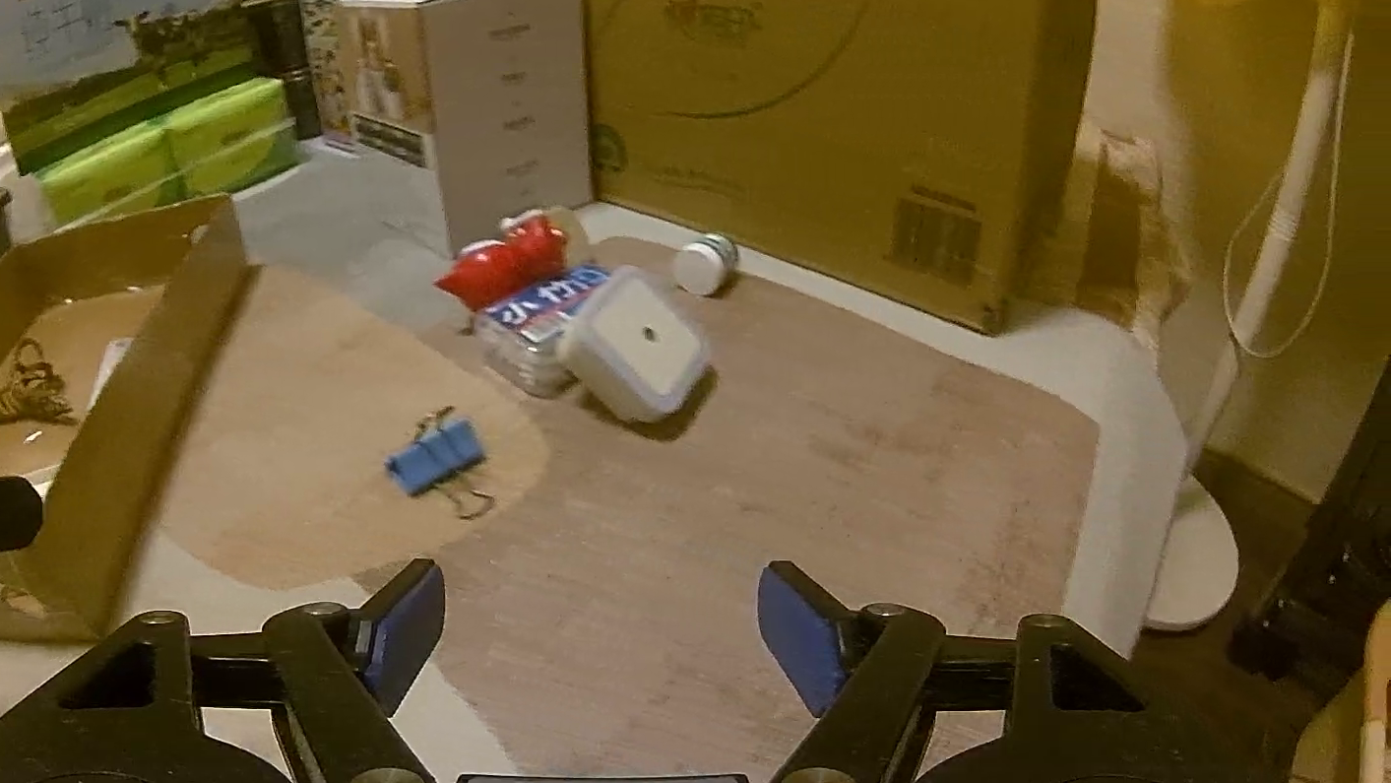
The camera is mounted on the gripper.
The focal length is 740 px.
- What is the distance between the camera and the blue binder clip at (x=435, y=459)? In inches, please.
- Approximately 12.8 in.
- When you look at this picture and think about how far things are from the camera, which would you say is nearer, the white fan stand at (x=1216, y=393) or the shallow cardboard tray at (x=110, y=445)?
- The shallow cardboard tray.
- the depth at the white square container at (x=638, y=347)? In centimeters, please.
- Approximately 33.9 cm.
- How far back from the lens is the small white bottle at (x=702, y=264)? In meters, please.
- Approximately 0.430 m.
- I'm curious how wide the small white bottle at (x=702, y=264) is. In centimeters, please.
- Approximately 3.7 cm.
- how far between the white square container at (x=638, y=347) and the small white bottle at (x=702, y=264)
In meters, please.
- Approximately 0.115 m.
